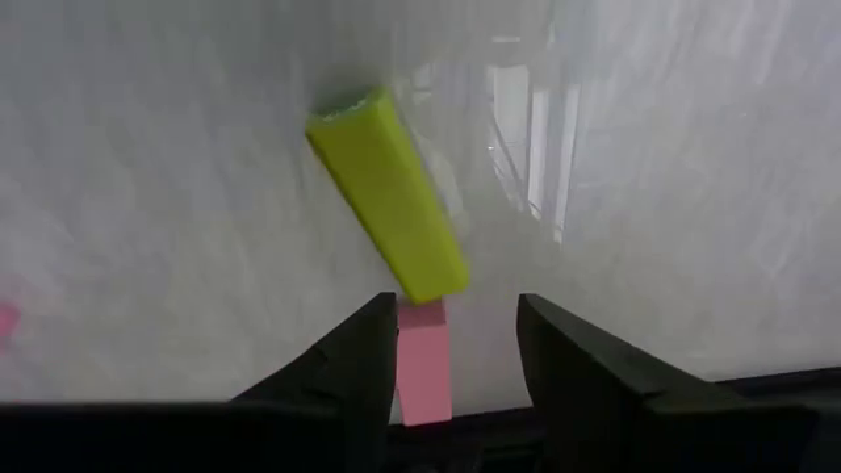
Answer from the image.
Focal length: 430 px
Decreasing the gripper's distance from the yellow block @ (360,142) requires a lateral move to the left.
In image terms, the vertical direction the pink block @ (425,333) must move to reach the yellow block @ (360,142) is up.
